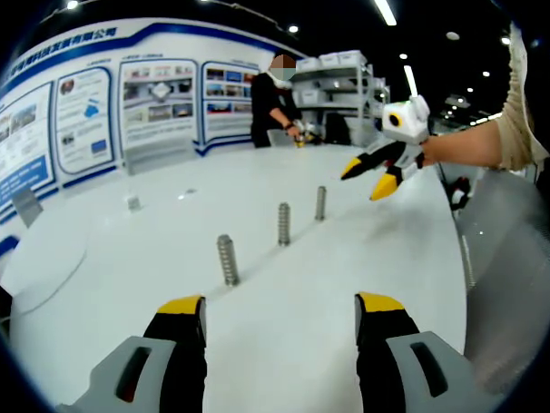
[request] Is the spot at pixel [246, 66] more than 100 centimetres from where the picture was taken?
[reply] Yes.
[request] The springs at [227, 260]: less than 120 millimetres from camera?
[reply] No.
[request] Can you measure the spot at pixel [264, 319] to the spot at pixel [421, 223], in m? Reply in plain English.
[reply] The distance separating the spot at pixel [264, 319] and the spot at pixel [421, 223] is roughly 0.326 metres.
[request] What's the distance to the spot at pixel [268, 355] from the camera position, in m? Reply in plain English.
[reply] The estimated depth of the spot at pixel [268, 355] from the camera is 0.117 metres.
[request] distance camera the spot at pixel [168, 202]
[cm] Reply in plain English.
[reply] Relative to the camera, the spot at pixel [168, 202] sits at a depth of 41.2 centimetres.
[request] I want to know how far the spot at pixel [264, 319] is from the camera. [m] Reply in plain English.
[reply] In this image, the depth of the spot at pixel [264, 319] is roughly 0.152 metres.
